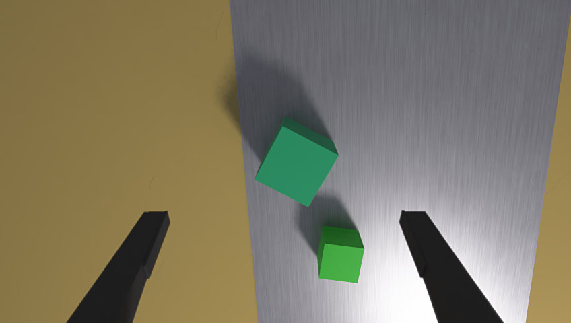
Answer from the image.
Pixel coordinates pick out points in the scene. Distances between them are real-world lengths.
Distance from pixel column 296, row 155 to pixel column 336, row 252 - 9.4 centimetres
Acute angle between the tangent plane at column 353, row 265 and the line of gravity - 90 degrees
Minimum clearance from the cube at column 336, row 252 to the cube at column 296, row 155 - 4.1 centimetres
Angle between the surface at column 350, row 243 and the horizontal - 89 degrees
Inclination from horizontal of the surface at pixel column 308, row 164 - 0 degrees
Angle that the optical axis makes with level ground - 74 degrees
